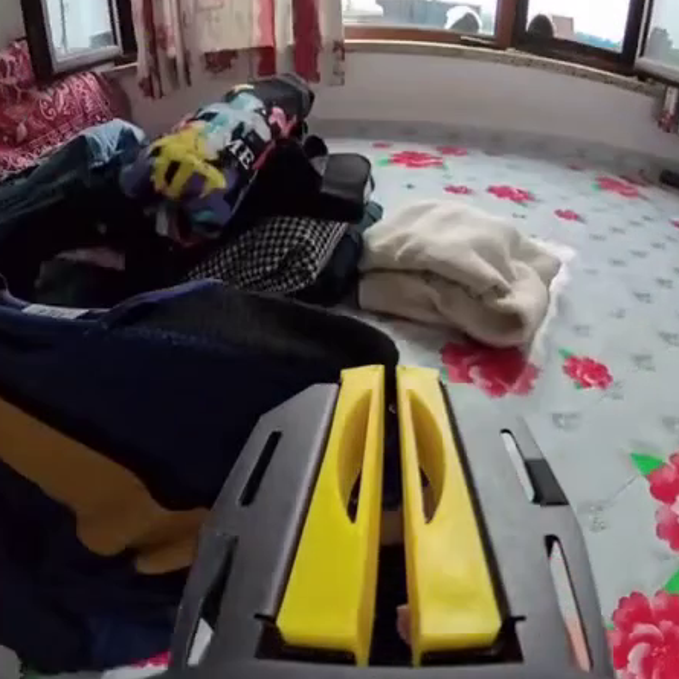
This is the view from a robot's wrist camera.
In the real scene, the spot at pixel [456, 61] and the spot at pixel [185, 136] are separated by 5 feet, point to point.
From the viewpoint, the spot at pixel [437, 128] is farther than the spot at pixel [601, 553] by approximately 4 feet.
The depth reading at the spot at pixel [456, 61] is 5 feet.
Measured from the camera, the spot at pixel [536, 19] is 5 feet away.
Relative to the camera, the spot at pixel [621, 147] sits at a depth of 5 feet.
